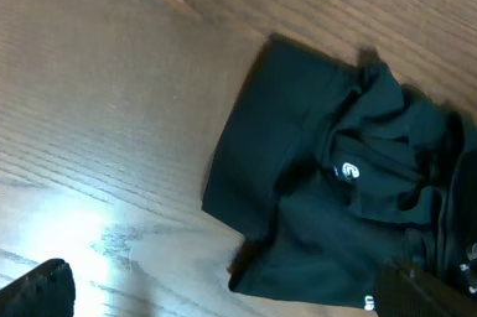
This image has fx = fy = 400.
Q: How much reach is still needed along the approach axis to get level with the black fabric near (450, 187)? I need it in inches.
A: 9.8 inches
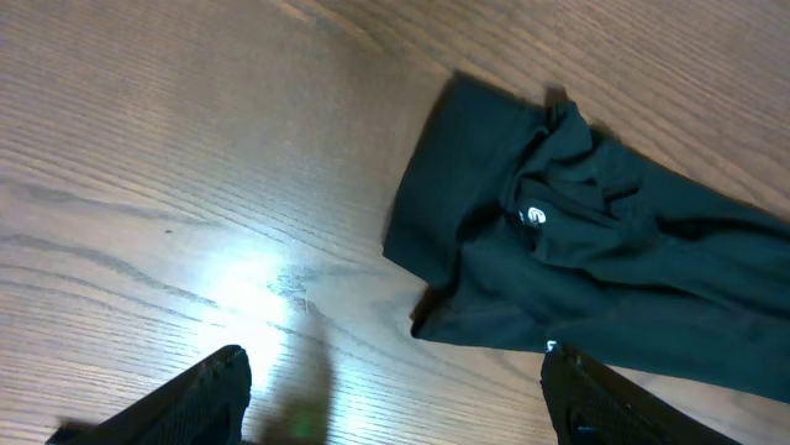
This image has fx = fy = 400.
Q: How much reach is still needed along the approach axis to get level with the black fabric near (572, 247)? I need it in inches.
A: 9.8 inches
